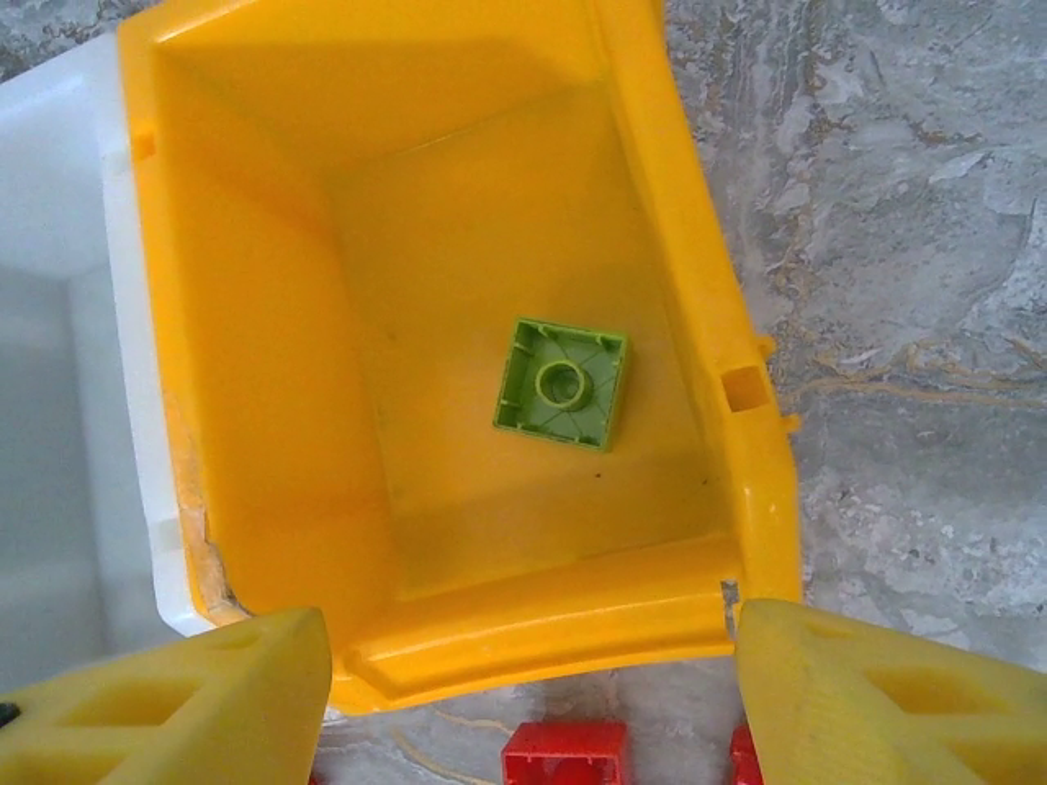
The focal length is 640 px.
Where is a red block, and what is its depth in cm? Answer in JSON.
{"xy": [547, 753], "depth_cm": 16.4}
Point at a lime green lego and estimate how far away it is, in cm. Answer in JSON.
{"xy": [561, 383], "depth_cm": 18.3}
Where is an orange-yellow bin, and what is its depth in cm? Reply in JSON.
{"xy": [380, 180], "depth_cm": 21.6}
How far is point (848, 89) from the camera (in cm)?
18.4
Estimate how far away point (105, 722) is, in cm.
6.7
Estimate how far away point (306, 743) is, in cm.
8.6
